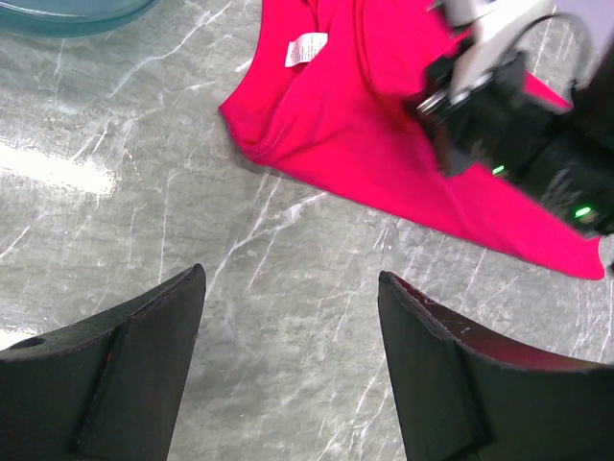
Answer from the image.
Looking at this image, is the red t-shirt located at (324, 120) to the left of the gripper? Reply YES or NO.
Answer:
NO
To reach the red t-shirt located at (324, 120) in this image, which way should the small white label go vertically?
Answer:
down
